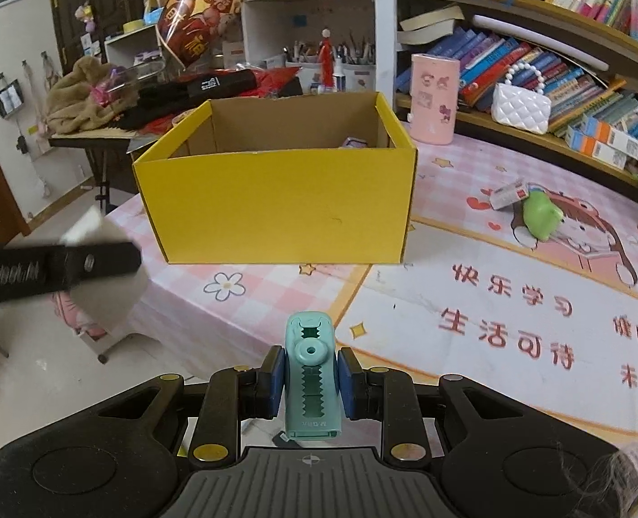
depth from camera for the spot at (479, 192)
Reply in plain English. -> The depth is 432mm.
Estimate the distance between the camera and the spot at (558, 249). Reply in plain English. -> Maybe 335mm.
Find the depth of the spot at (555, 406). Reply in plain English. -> 193mm.
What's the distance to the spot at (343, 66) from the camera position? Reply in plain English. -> 777mm or so.
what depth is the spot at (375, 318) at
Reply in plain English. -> Its depth is about 270mm.
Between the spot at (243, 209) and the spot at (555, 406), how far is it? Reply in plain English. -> It's about 303mm.
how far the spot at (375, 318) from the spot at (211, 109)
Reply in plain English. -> 353mm
